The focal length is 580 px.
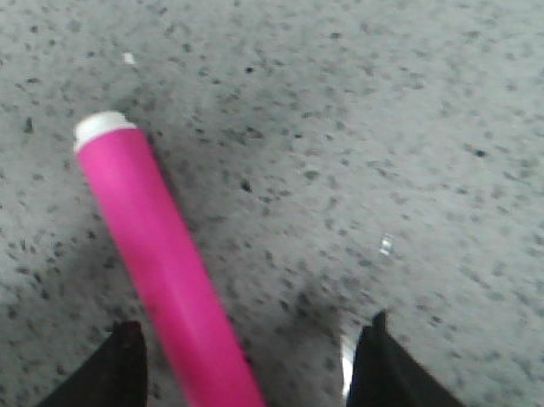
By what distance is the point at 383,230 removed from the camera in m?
0.147

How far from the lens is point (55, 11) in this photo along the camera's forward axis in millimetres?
145

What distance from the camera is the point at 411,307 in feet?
0.476

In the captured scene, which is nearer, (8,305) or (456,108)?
(8,305)

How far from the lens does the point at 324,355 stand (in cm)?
14.1

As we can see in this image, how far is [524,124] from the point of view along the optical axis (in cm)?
15.6

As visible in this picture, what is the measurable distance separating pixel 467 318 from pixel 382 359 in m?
0.056

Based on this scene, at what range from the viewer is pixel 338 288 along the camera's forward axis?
14.4 cm

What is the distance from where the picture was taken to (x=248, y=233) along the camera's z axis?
0.143m

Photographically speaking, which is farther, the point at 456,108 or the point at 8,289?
the point at 456,108

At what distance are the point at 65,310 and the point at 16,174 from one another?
34 millimetres

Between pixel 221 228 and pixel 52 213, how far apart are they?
0.040 meters

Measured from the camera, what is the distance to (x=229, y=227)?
143 millimetres

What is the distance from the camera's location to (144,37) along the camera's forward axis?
0.147 m

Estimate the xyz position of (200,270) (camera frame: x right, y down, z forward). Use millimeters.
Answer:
(-16, 15, 130)

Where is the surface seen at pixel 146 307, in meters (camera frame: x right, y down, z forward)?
(-0.028, 0.023, 0.129)

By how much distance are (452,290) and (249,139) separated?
6.3cm

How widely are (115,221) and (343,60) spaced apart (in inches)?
2.81

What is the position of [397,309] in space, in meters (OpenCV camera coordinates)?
(0.031, 0.026, 0.145)
